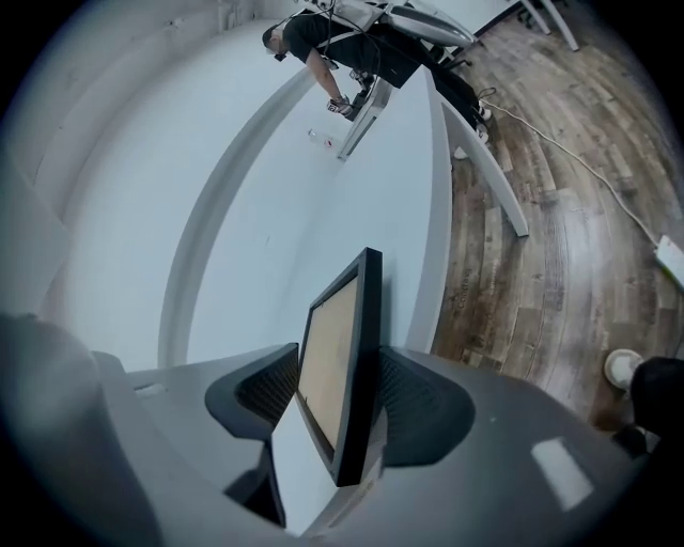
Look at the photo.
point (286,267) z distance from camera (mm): 1035
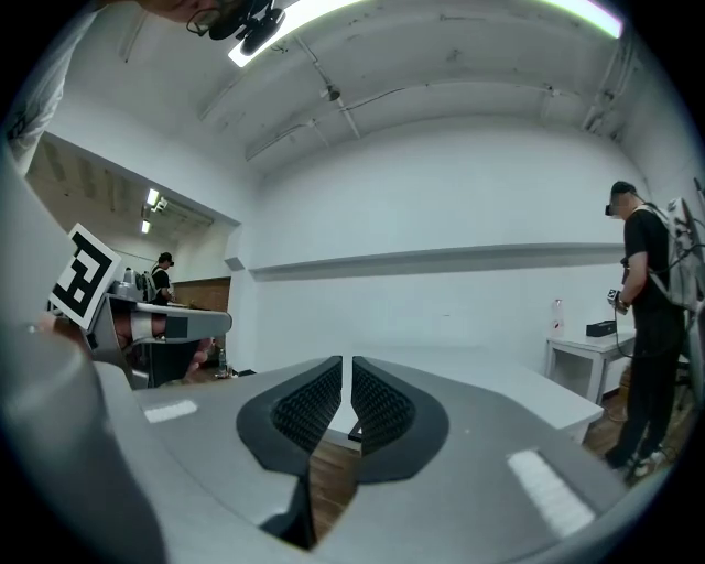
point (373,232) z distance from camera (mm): 1329
